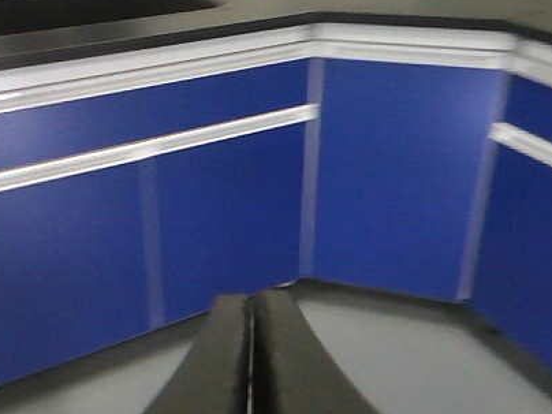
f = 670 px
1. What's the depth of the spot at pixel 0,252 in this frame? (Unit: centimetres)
Roughly 122.2 centimetres.
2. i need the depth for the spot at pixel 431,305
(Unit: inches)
Maybe 67.4 inches.
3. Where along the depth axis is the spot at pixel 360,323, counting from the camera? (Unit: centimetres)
Close to 164.9 centimetres.
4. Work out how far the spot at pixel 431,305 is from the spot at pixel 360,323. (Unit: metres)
~0.197 metres
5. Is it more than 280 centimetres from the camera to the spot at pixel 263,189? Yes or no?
no
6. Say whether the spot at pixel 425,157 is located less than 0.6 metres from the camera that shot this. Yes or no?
no
